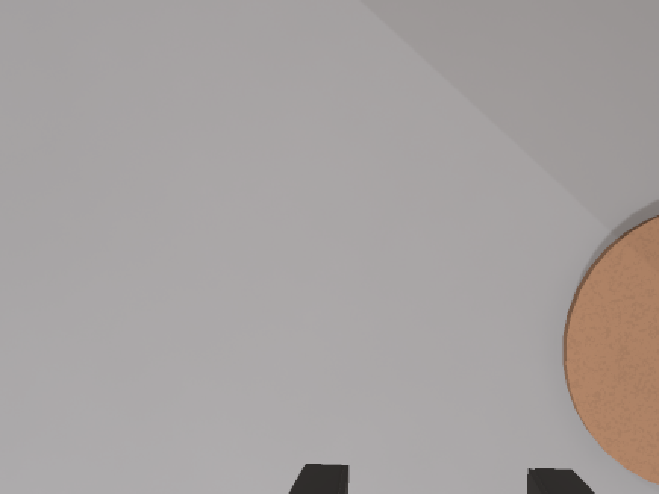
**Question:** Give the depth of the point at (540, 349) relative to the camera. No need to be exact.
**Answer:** 203 mm

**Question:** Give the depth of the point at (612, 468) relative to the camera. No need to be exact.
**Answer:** 203 mm

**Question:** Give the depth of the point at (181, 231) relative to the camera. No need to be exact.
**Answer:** 211 mm

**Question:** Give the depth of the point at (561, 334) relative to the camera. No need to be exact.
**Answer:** 202 mm

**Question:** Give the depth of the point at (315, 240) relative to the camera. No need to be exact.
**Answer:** 207 mm

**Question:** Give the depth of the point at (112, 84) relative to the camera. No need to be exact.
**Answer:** 210 mm

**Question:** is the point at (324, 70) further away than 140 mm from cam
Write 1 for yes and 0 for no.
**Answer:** 1

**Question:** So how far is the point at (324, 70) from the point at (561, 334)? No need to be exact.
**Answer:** 124 mm

